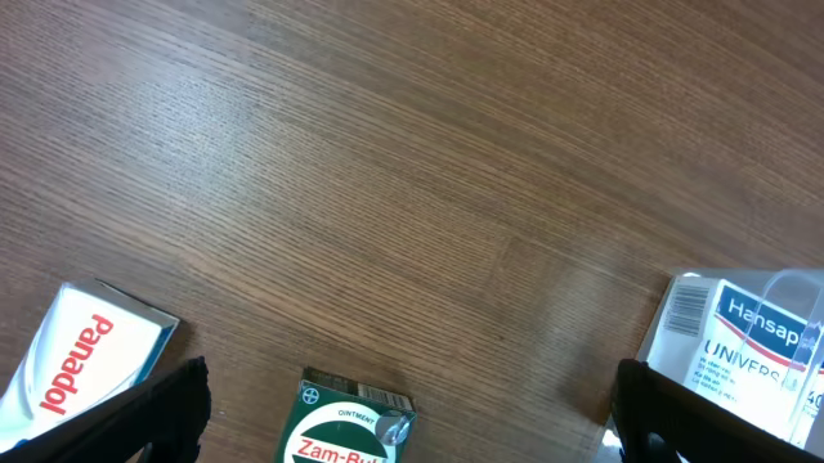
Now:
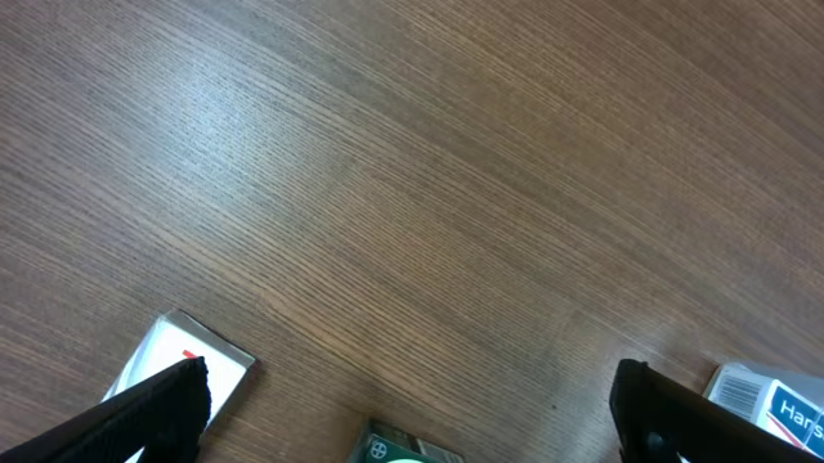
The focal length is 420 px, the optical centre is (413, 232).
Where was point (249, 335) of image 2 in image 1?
[171, 296]
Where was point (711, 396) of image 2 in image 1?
[665, 309]
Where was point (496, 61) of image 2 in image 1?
out of view
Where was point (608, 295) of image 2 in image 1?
[547, 216]
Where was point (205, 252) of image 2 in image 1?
[114, 218]
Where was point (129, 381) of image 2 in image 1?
[38, 354]
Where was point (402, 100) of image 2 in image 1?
[302, 38]
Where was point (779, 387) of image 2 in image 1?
[726, 286]
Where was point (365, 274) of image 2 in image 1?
[284, 222]
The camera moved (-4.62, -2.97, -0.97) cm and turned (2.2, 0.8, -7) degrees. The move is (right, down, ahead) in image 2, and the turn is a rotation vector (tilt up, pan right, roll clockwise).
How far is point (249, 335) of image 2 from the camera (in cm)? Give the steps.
Same point in image 1: (171, 296)
Lens distortion: small
Without the rotation = (171, 296) rotated by (-2.2, -0.8, 7) degrees = (155, 282)
Parallax in x = 155 - 249 = -94 px
Pixels from centre = 155 - 413 = -258 px
Depth = (focal length · move right - pixels from centre · move ahead) / parallax = (420 · (-4.62) - (-258) · (-0.97)) / (-94) = (-1940.4 - 250.26) / (-94) = -2190.66 / (-94) = 23.3 cm
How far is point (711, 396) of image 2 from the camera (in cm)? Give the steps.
Same point in image 1: (665, 309)
Lens distortion: small
Without the rotation = (665, 309) rotated by (-2.2, -0.8, 7) degrees = (647, 355)
Parallax in x = 647 - 711 = -64 px
Pixels from centre = 647 - 413 = 234 px
Depth = (focal length · move right - pixels from centre · move ahead) / parallax = (420 · (-4.62) - 234 · (-0.97)) / (-64) = (-1940.4 - (-226.98)) / (-64) = -1713.42 / (-64) = 26.8 cm
